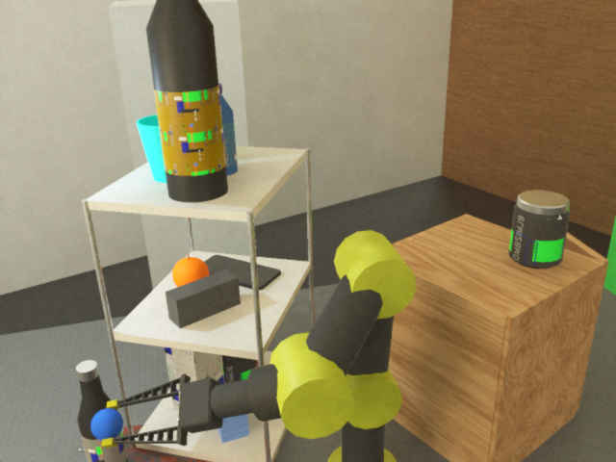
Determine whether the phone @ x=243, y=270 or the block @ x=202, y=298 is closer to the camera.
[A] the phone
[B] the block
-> [B]
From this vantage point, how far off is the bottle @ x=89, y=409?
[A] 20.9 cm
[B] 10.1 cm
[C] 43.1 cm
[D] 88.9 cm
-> [D]
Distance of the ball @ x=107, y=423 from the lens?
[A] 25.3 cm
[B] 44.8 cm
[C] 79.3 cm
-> [C]
